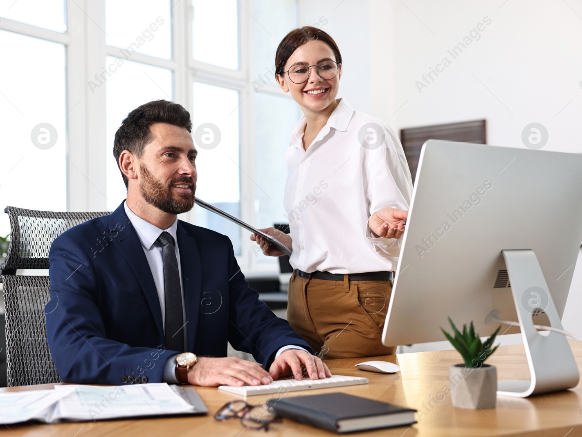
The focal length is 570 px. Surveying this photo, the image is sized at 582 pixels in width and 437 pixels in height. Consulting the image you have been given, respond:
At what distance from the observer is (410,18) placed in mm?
5295

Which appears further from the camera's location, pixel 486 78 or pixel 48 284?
pixel 486 78

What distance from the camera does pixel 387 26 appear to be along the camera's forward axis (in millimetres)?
5377

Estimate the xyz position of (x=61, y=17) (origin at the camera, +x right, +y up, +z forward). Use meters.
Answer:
(-1.51, 1.32, 3.73)

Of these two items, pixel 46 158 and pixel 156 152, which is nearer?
pixel 156 152

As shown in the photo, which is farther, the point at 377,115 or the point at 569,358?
the point at 377,115

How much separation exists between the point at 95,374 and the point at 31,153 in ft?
8.64

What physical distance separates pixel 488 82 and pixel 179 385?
434 centimetres

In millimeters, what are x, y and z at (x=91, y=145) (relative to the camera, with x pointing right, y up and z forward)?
(-1339, 490, 3806)

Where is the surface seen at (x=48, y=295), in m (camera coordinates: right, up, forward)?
(-0.71, -0.22, 1.67)

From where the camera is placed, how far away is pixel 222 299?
1705 mm

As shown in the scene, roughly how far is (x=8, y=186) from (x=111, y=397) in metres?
2.78

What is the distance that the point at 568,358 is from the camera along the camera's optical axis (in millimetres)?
1151

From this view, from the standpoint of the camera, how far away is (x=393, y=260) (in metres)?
1.83

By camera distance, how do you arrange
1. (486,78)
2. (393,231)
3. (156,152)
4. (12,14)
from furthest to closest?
(486,78) → (12,14) → (156,152) → (393,231)

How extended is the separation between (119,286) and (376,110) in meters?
4.11

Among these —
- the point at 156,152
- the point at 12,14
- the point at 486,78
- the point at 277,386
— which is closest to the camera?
the point at 277,386

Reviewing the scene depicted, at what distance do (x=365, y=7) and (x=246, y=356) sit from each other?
3.25m

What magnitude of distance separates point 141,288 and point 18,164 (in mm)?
2347

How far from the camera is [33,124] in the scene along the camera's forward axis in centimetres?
349

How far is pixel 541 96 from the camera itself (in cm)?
456

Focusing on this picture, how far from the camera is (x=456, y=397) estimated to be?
99 cm

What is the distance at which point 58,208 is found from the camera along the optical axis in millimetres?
3685
